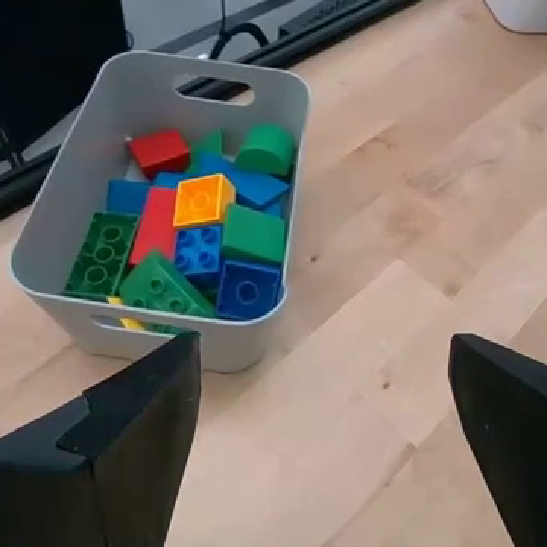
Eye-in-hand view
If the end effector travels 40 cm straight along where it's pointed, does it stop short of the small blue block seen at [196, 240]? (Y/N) N.
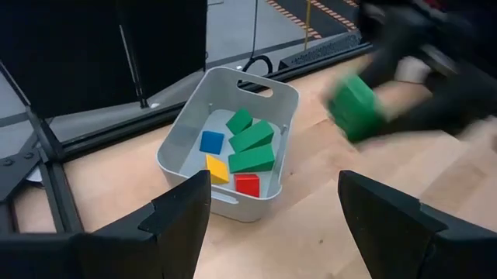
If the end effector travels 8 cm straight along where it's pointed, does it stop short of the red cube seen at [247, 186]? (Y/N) Y.
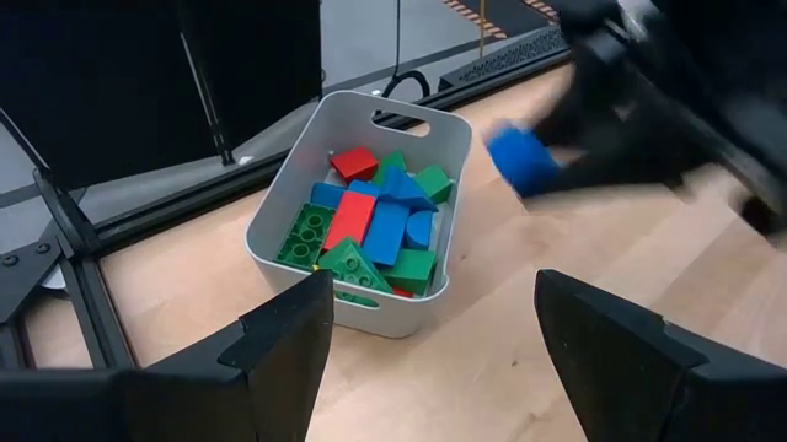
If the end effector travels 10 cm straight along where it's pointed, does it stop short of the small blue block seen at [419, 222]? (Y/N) Y.
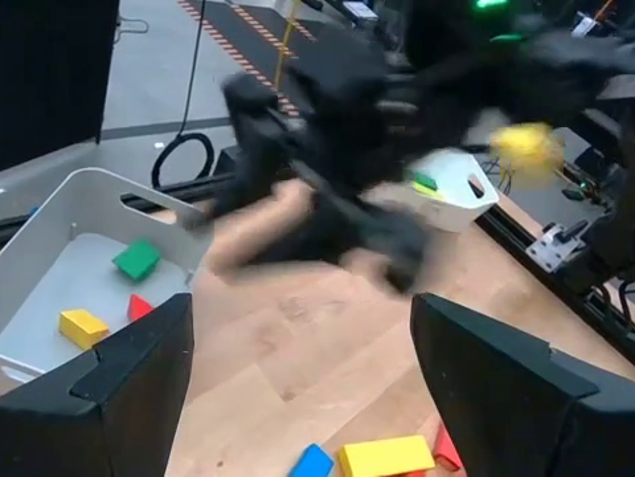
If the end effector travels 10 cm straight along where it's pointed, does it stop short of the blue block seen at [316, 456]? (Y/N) Y.
